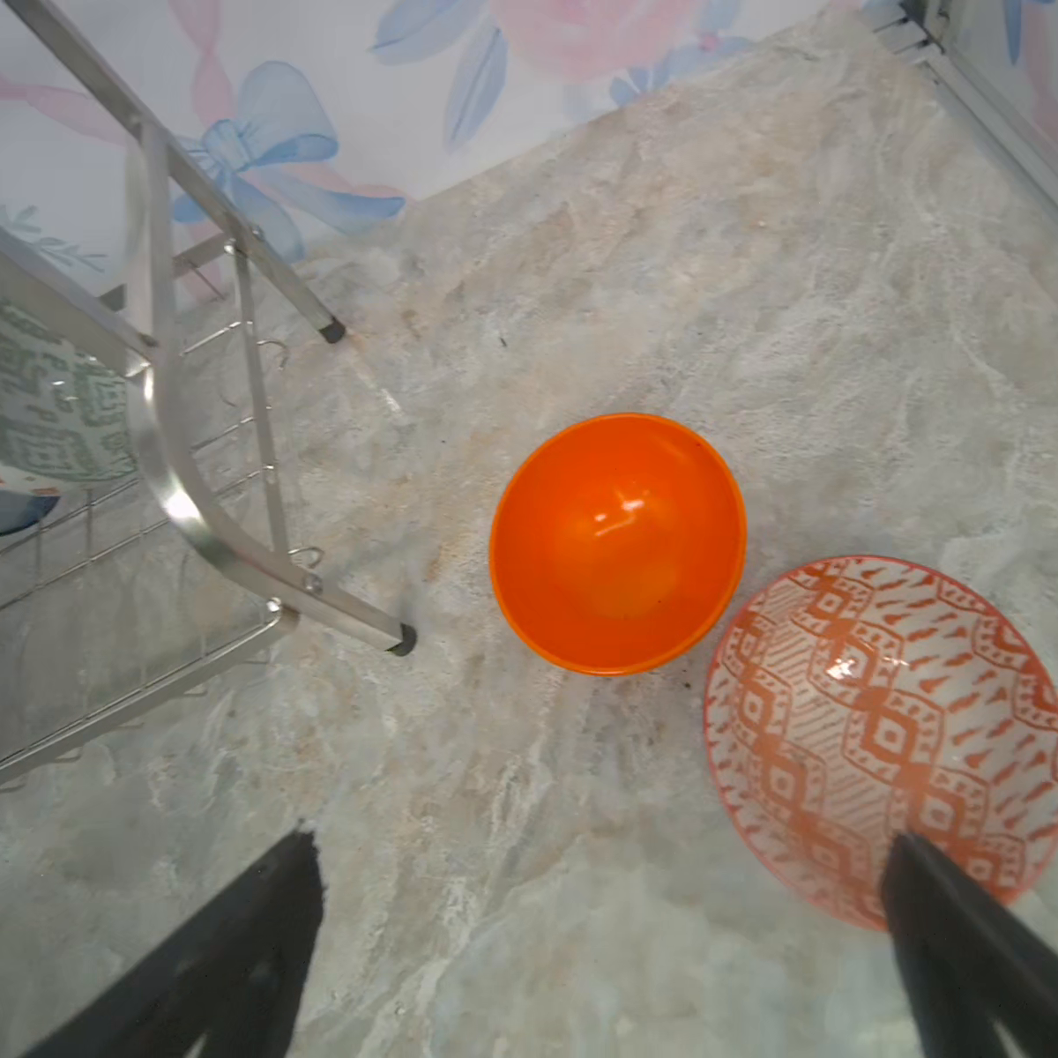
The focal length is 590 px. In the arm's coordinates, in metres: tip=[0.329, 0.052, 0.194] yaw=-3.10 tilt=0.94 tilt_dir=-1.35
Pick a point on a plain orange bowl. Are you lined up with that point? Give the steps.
Plain orange bowl: at (616, 540)
Where the gripper would land if it went straight down: (711, 850)
Offset right in the picture: about -0.037 m
Offset up in the picture: about 0.129 m
Picture right, in the arm's axes = (cos(yaw), sin(yaw)) = (cos(-3.10), sin(-3.10)) = (-0.999, -0.042)
Picture up, in the arm's axes = (-sin(yaw), cos(yaw)) = (0.042, -0.999)
Move = offset right * picture right + offset up * picture up = -0.037 * (-0.999, -0.042) + 0.129 * (0.042, -0.999) = (0.042, -0.127) m
New position = tip + move = (0.329, 0.052) + (0.042, -0.127) = (0.371, -0.075) m
Length of the move = sqrt(0.042^2 + (-0.127)^2) = 0.134 m
Lined up (within 0.02 m)? 0.134 >= 0.02, so no
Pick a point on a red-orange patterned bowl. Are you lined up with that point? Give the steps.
Red-orange patterned bowl: at (887, 733)
Where the gripper would land if it went straight down: (711, 850)
Offset right in the picture: about 0.077 m
Offset up in the picture: about 0.043 m
Picture right, in the arm's axes = (cos(yaw), sin(yaw)) = (cos(-3.10), sin(-3.10)) = (-0.999, -0.042)
Picture up, in the arm's axes = (-sin(yaw), cos(yaw)) = (0.042, -0.999)
Move = offset right * picture right + offset up * picture up = 0.077 * (-0.999, -0.042) + 0.043 * (0.042, -0.999) = (-0.075, -0.046) m
New position = tip + move = (0.329, 0.052) + (-0.075, -0.046) = (0.254, 0.006) m
Length of the move = sqrt((-0.075)^2 + (-0.046)^2) = 0.088 m
Lined up (within 0.02 m)? 0.088 >= 0.02, so no
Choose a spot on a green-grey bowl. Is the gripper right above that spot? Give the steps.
Green-grey bowl: at (2, 385)
Where the gripper would land if it went straight down: (711, 850)
Offset right in the picture: about -0.380 m
Offset up in the picture: about 0.219 m
Picture right, in the arm's axes = (cos(yaw), sin(yaw)) = (cos(-3.10), sin(-3.10)) = (-0.999, -0.042)
Picture up, in the arm's axes = (-sin(yaw), cos(yaw)) = (0.042, -0.999)
Move = offset right * picture right + offset up * picture up = -0.380 * (-0.999, -0.042) + 0.219 * (0.042, -0.999) = (0.389, -0.203) m
New position = tip + move = (0.329, 0.052) + (0.389, -0.203) = (0.718, -0.151) m
Length of the move = sqrt(0.389^2 + (-0.203)^2) = 0.439 m
Lined up (within 0.02 m)? 0.439 >= 0.02, so no
